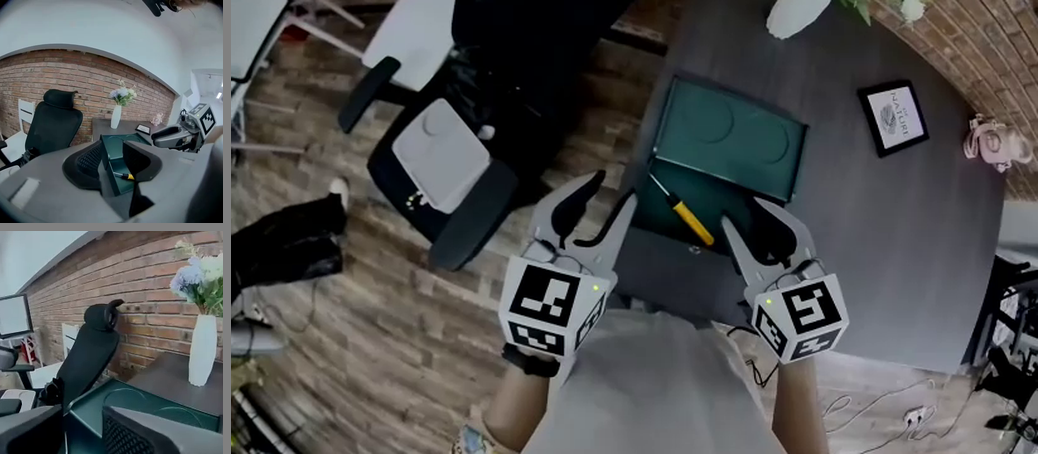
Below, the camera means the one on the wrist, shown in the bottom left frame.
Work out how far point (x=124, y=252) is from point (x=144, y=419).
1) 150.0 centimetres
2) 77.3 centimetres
2) 77.3 centimetres
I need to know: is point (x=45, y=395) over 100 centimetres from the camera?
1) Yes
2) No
2) No
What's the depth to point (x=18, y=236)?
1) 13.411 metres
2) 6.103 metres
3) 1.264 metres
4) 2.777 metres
3) 1.264 metres
